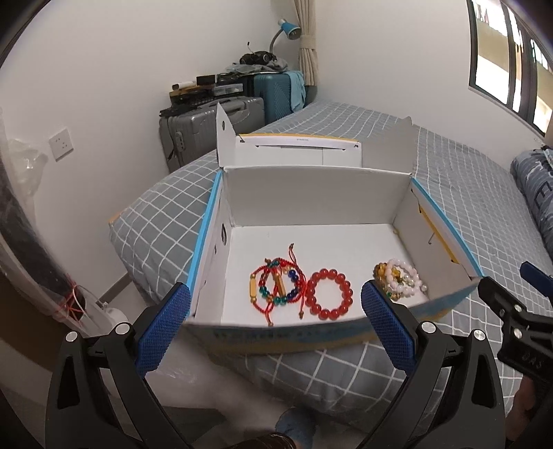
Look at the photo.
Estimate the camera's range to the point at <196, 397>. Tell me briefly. Looking through the camera, the point at <196, 397> is about 57.9 cm away.
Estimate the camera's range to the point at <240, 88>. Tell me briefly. Looking through the camera, the point at <240, 88> is about 81.7 cm away.
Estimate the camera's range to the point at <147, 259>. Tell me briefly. Looking through the camera, the point at <147, 259> is about 34.6 cm away.
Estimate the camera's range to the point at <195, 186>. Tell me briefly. Looking through the camera, the point at <195, 186> is about 47.4 cm away.
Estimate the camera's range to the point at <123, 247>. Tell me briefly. Looking through the camera, the point at <123, 247> is about 38.3 cm away.
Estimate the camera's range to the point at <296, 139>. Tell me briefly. Looking through the camera, the point at <296, 139> is about 52.2 cm away.
